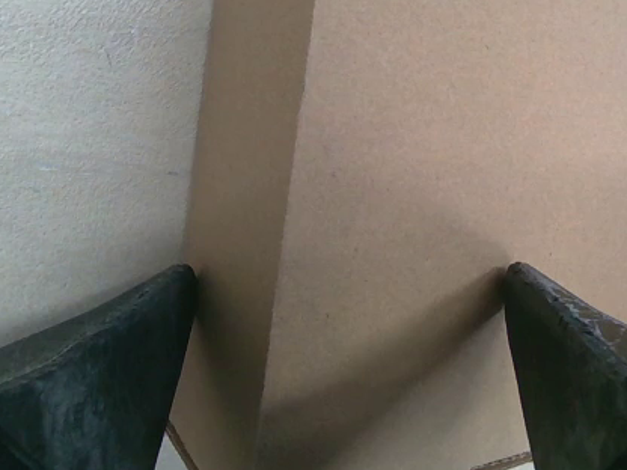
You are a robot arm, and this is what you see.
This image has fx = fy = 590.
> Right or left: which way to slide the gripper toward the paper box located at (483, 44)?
right
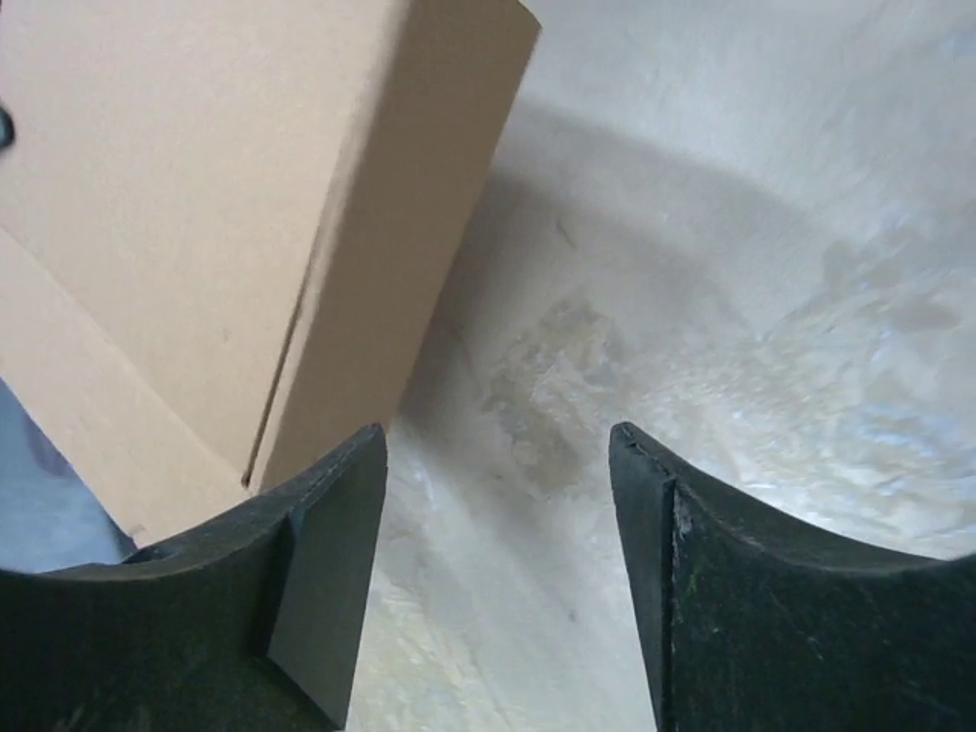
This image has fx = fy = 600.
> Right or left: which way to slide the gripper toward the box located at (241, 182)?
left
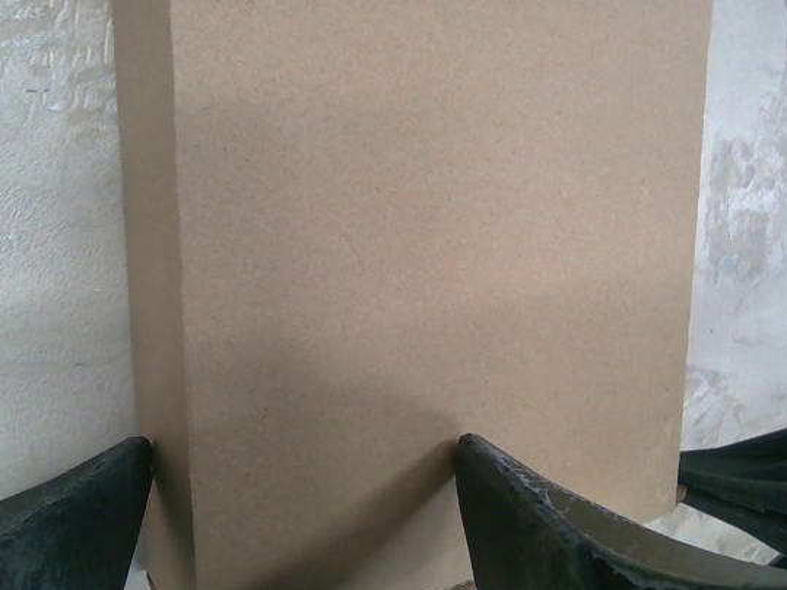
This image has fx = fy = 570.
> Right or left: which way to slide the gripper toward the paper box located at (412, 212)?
right
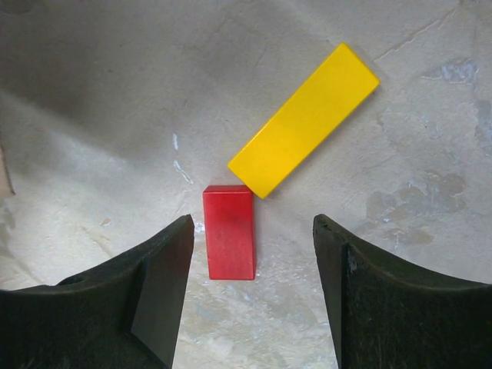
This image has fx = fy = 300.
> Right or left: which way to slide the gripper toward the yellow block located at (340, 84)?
right
